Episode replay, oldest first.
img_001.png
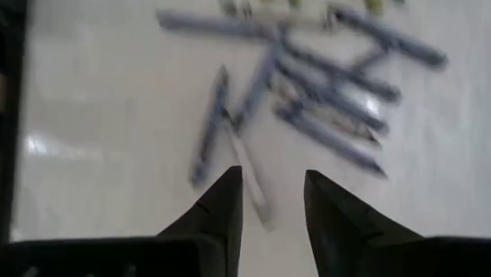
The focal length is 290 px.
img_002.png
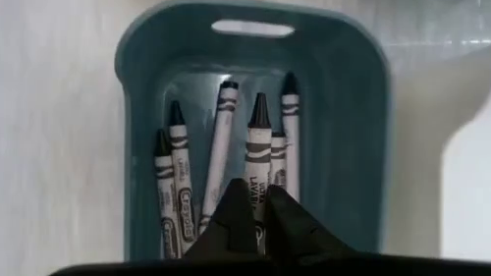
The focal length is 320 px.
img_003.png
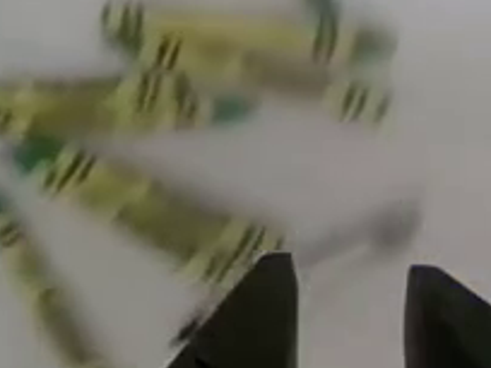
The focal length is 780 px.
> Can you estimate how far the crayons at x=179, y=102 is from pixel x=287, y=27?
0.042 meters.
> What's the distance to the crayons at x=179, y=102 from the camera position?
0.253 meters.
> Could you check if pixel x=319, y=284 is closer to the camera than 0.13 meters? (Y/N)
N.
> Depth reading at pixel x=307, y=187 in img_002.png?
0.172 meters.
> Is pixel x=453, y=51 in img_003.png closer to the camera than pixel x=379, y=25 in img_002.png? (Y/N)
N.
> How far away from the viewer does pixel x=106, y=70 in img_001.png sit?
0.234 meters.
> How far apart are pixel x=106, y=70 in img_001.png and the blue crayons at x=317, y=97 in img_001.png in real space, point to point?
0.167 meters.
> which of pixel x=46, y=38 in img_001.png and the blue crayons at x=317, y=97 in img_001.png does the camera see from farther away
Pixel x=46, y=38 in img_001.png.
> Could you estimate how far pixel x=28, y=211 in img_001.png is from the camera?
0.230 meters.
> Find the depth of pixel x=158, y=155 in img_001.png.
0.222 meters.
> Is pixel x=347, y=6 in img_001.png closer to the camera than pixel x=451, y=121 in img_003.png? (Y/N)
Y.
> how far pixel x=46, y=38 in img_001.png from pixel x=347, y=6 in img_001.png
0.247 meters.
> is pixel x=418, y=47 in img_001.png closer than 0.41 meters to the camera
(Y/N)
Y.
